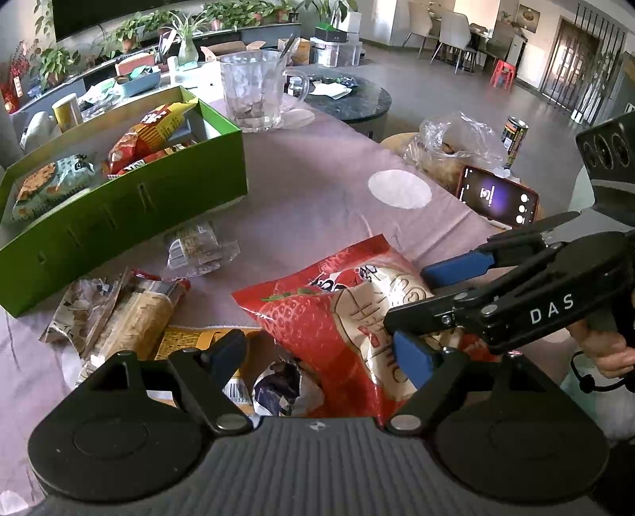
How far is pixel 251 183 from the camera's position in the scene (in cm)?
28.6

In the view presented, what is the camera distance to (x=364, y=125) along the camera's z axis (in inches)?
34.42

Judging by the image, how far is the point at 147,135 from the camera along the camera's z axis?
0.860 feet

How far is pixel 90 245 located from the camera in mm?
192

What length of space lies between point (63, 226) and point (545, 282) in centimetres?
29.9

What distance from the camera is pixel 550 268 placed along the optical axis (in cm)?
9.8

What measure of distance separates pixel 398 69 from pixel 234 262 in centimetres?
332.0

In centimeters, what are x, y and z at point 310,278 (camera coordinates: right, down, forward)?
(-0.4, 0.7, 17.9)

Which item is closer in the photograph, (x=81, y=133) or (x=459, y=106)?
(x=81, y=133)

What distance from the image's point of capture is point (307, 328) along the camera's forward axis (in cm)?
14.7

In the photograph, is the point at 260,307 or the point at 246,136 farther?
the point at 246,136

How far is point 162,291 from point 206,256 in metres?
0.039

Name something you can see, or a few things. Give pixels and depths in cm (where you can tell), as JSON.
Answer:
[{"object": "phone", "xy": [496, 198], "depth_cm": 41.5}, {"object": "yellow packet", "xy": [191, 341]}, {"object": "can", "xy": [515, 136], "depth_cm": 48.8}, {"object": "clear wrapper", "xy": [195, 249]}, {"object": "dark packet", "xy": [285, 384], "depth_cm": 13.3}, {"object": "plastic bag", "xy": [448, 147], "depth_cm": 42.4}]

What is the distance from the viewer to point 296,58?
214.9 cm

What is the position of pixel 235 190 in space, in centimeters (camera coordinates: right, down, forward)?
(-7.6, -7.0, 26.2)

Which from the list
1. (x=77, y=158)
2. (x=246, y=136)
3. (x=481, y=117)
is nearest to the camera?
(x=77, y=158)

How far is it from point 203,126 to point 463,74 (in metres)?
4.276

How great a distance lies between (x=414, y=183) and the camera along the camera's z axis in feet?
1.006
